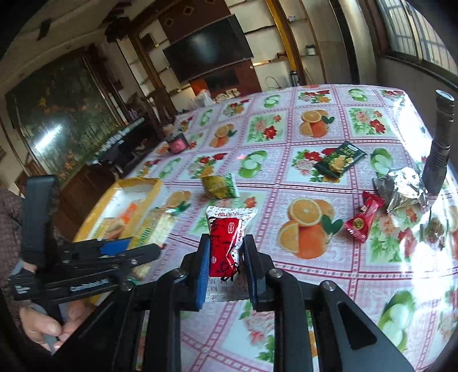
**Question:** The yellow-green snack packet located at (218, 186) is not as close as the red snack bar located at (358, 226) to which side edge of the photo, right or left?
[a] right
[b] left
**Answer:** [a]

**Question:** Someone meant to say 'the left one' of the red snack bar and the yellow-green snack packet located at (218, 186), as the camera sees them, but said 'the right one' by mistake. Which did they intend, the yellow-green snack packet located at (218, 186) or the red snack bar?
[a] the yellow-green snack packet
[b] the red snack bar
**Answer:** [a]

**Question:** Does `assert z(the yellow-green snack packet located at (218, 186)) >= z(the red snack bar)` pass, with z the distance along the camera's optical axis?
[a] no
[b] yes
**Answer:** [b]

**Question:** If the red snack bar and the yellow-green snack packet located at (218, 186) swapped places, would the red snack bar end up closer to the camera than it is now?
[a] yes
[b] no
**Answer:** [b]

